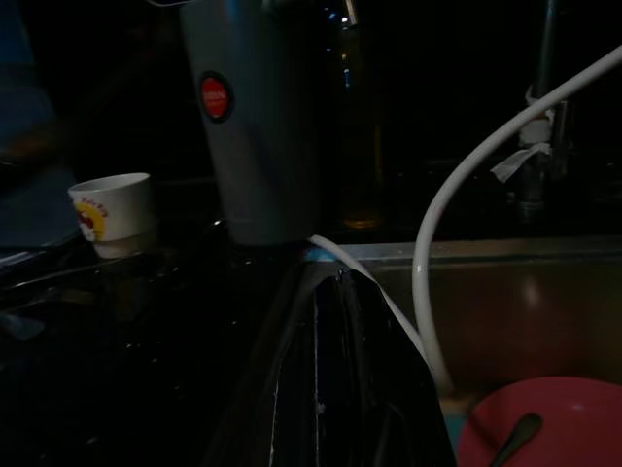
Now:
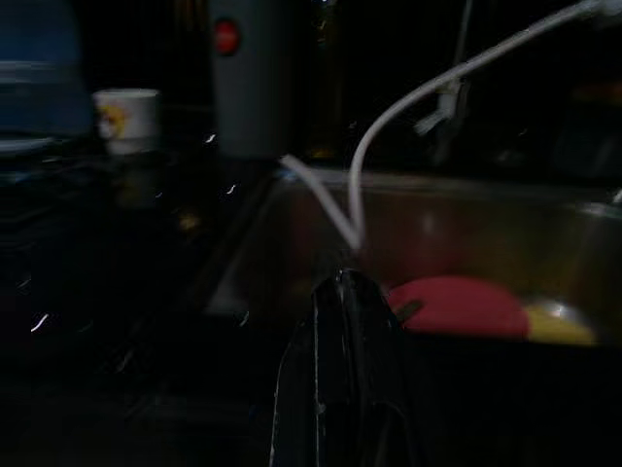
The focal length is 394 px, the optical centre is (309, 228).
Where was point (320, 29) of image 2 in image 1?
[339, 64]
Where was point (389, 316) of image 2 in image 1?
on the gripper
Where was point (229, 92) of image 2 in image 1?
[229, 166]
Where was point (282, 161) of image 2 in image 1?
[312, 240]
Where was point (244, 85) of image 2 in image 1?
[246, 154]
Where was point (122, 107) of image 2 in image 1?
[99, 204]
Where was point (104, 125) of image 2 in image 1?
[85, 226]
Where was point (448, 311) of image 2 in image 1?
[585, 446]
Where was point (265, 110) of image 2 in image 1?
[279, 182]
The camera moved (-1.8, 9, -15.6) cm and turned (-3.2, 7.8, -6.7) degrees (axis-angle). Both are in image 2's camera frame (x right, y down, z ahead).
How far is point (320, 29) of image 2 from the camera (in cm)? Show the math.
Same point in image 1: (339, 64)
Lens distortion: small
With the camera's turn undone = (339, 64) rotated by (3.2, -7.8, 6.7) degrees = (306, 40)
Disparity in x = 306 - 320 = -14 px
Pixels from centre = 306 - 309 = -3 px
Depth = (focal length * move right - pixels from centre * move ahead) / disparity = (394 * (-1.8) - (-3) * (-15.6)) / (-14) = (-709.2 - 46.8) / (-14) = -756 / (-14) = 54.0 cm
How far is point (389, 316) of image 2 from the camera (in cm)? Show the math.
Same point in image 1: it moves with the camera, so can't triangulate
Estimated depth ≈ 8.7 cm
